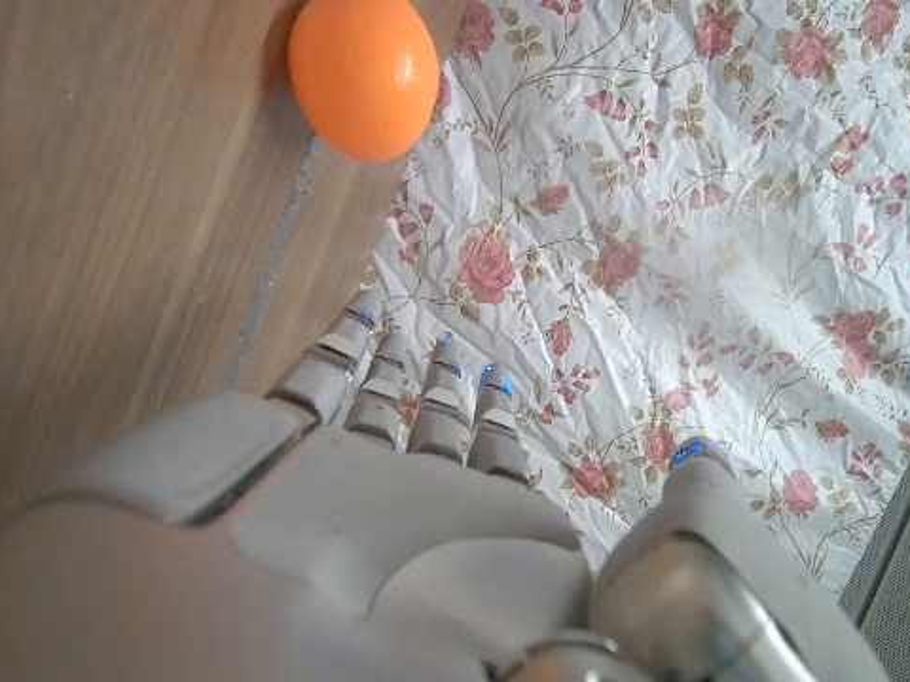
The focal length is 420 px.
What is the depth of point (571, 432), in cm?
57.3
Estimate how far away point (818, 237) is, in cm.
56.2
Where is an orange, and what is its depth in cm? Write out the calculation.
Position in the image: (361, 50)
Edge pixels: (292, 80), (436, 80)
Size in the image = 436 - 292 = 144 px
True size: about 6.9 cm
Distance from the camera = focal length * true size / size in the image = 420 * 6.9 / 144 = 20.1 cm
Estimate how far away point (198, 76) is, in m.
0.163
